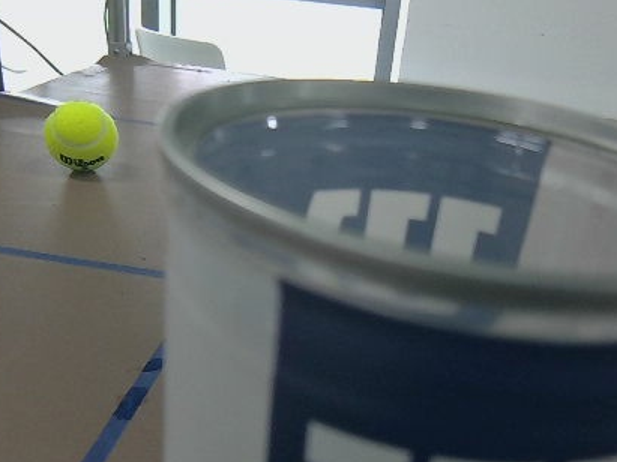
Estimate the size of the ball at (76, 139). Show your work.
True span: about 6.6 cm
Endpoints: (56, 160), (105, 111)
Span in the image = sqrt((105 - 56)^2 + (160 - 111)^2) = 69 px
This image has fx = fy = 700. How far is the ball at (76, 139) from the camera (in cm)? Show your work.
Depth = focal length * true span / span in the image = 700 * 6.6 / 69 = 67.0 cm
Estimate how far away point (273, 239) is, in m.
0.109
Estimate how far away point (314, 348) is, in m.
0.115
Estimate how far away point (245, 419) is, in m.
0.134
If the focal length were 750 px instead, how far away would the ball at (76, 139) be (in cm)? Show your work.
Depth = focal length * true span / span in the image = 750 * 6.6 / 69 = 71.7 cm
